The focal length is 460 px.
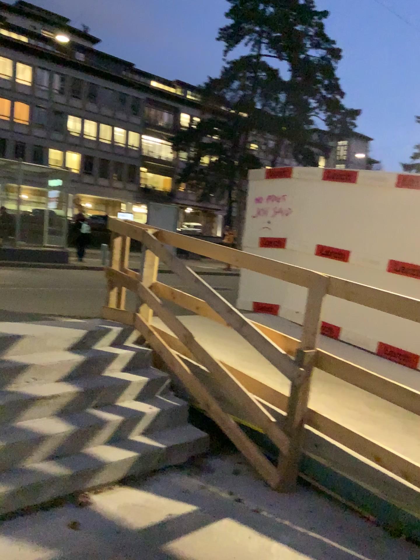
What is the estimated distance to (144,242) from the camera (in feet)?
14.3

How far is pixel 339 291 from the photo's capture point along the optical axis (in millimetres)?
3076

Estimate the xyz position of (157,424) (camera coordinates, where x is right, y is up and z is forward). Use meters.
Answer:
(-0.42, -1.21, 3.73)

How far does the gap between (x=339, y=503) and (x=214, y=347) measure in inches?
56.7

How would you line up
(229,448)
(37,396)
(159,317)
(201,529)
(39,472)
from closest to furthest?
(201,529)
(39,472)
(37,396)
(229,448)
(159,317)

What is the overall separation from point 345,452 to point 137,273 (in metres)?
2.55

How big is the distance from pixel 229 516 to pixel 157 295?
6.72 ft

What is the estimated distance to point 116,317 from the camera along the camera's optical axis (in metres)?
4.66

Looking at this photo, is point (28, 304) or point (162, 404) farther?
point (28, 304)

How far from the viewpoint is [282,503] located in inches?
120

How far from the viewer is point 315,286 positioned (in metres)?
3.15

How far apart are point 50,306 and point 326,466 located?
9.23 ft

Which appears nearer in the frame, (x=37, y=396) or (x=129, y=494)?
(x=129, y=494)

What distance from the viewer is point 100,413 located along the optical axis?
11.5ft

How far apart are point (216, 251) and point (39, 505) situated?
2154mm

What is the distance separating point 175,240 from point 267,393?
5.21 ft

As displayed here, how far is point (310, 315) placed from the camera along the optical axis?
316 centimetres

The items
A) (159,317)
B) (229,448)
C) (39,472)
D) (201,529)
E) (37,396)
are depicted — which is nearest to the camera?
(201,529)

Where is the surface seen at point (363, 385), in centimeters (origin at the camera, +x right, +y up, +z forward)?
(100, -72, 301)

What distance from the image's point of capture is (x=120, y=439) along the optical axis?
3393 millimetres

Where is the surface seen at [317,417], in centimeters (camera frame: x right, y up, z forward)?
(76, -102, 327)

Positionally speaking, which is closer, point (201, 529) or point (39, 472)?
point (201, 529)

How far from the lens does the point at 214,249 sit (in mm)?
3834
